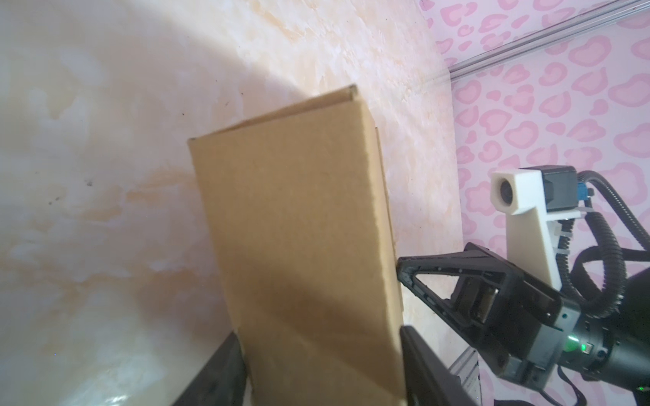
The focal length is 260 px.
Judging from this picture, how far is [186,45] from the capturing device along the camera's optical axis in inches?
5.99

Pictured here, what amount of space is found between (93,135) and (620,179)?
884mm

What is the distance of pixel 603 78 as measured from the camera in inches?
23.98

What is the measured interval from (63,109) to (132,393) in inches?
4.83

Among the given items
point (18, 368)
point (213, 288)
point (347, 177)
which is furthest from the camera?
point (213, 288)

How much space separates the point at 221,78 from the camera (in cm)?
17.0

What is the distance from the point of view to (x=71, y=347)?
0.106 meters

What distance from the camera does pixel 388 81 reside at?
1.291 ft

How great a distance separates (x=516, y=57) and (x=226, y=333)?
3.078 ft

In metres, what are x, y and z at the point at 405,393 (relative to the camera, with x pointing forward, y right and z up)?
(0.077, 0.023, -0.051)

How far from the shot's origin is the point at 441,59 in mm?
714

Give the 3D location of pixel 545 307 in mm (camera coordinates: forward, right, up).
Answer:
(181, 150, -66)

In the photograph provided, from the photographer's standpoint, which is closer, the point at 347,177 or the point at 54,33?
the point at 347,177

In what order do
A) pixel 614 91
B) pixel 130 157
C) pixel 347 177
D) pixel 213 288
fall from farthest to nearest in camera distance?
pixel 614 91 → pixel 213 288 → pixel 130 157 → pixel 347 177

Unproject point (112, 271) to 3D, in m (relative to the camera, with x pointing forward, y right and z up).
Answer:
(0.118, -0.097, -0.029)

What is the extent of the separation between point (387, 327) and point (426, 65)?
0.638 m

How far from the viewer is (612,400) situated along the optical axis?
1.799 ft

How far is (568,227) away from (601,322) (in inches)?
2.81

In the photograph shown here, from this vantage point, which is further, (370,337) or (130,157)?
(130,157)

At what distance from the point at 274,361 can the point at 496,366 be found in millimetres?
188

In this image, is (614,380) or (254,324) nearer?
(254,324)

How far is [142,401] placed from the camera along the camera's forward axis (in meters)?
0.124

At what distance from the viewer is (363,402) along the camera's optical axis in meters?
0.079
